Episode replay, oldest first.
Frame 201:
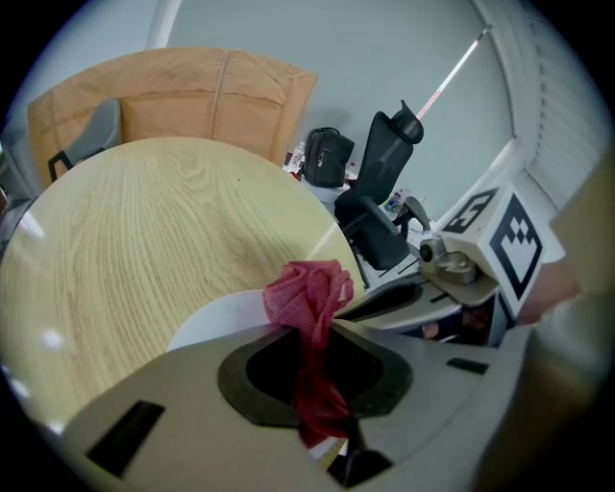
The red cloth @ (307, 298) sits 9.1 cm from the camera.
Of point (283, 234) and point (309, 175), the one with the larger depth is point (309, 175).
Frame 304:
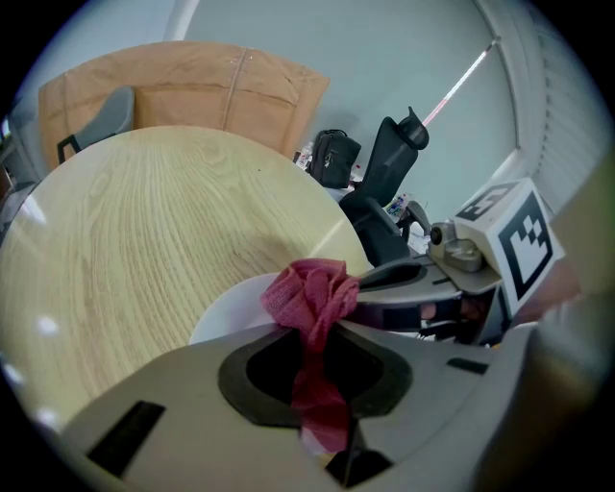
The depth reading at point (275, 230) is 18.3 cm.
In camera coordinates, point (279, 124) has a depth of 60.1 cm.
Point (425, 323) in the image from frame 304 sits 8.4 cm from the camera.
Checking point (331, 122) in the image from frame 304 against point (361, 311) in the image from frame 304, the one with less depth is point (361, 311) in the image from frame 304.
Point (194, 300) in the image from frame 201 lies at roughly 10.7 cm from the camera.
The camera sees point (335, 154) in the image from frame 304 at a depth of 90.1 cm.
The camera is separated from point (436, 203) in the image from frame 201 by 156.3 cm.
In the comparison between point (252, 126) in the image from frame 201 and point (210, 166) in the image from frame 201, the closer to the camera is point (210, 166) in the image from frame 201.
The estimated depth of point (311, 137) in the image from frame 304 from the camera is 86.4 cm.
